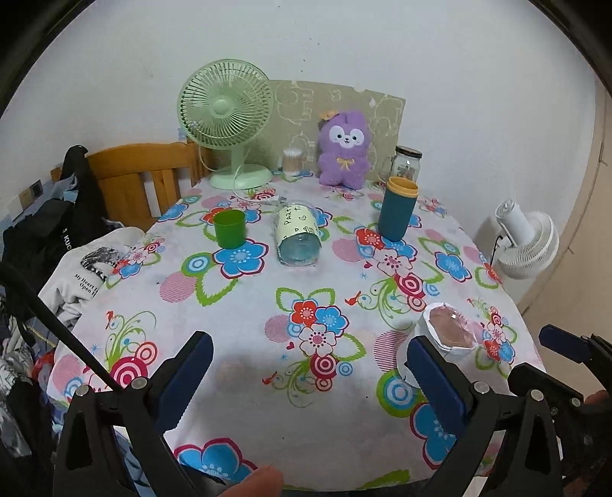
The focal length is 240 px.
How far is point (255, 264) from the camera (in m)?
0.339
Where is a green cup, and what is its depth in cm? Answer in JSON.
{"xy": [230, 228], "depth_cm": 33.8}
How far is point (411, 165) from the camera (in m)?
0.516
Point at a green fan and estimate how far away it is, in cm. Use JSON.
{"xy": [226, 119], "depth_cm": 39.8}
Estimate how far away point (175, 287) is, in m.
0.287
